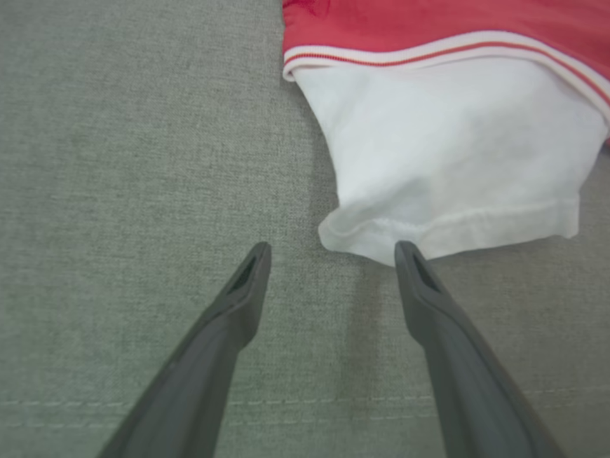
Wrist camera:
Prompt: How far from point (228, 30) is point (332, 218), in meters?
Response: 0.128 metres

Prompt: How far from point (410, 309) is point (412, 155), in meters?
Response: 0.054 metres

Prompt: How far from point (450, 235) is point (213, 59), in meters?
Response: 0.139 metres

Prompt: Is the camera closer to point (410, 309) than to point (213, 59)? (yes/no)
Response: yes

